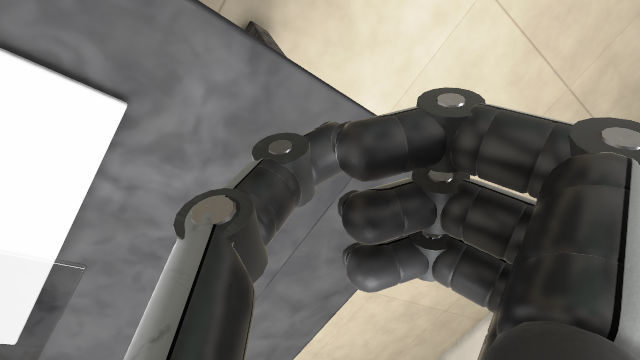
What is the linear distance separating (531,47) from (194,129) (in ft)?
4.305

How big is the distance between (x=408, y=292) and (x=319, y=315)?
155.7cm

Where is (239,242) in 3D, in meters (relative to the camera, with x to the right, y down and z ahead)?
(-0.020, 0.016, 0.090)

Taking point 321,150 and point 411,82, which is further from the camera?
point 411,82

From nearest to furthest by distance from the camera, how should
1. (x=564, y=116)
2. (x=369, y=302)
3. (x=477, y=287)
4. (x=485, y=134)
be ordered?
(x=485, y=134), (x=477, y=287), (x=564, y=116), (x=369, y=302)

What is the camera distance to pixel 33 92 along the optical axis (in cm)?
18.7

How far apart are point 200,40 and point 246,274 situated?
0.164 m

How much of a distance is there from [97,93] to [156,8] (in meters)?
0.057

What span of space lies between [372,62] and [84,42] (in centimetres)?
95.4

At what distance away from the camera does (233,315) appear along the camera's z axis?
75 millimetres

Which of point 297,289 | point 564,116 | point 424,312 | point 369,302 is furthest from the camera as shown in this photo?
point 424,312

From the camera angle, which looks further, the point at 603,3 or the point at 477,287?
the point at 603,3

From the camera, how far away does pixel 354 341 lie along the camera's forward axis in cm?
195.8

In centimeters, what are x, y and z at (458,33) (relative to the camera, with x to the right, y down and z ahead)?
(42.3, -44.7, 108.5)

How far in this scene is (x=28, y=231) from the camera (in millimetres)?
230

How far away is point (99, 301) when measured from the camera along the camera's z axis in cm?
28.9

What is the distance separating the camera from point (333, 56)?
1011mm

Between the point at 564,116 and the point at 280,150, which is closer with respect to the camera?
the point at 280,150

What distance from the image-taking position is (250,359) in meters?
0.419

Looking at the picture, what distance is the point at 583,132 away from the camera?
0.230ft

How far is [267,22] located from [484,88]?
2.560ft

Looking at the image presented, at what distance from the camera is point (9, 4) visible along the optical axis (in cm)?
17.0

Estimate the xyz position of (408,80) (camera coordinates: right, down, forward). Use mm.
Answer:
(281, -315, 1126)
